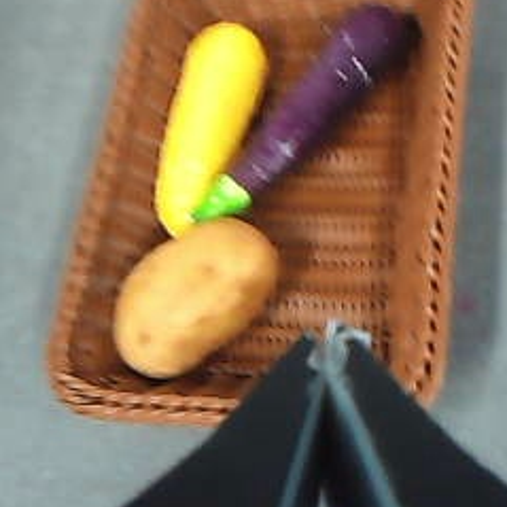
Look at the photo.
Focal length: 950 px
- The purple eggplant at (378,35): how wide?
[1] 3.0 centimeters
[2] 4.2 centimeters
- [1] 3.0 centimeters
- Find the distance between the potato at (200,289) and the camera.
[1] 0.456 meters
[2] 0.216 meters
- [1] 0.456 meters
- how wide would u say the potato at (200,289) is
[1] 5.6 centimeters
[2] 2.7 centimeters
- [1] 5.6 centimeters
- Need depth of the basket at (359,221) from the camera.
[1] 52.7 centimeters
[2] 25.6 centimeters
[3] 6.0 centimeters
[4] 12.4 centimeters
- [1] 52.7 centimeters
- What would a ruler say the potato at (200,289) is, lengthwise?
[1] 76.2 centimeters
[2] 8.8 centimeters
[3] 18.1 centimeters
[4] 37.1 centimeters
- [2] 8.8 centimeters
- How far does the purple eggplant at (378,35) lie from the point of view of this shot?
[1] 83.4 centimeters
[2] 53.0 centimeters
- [2] 53.0 centimeters
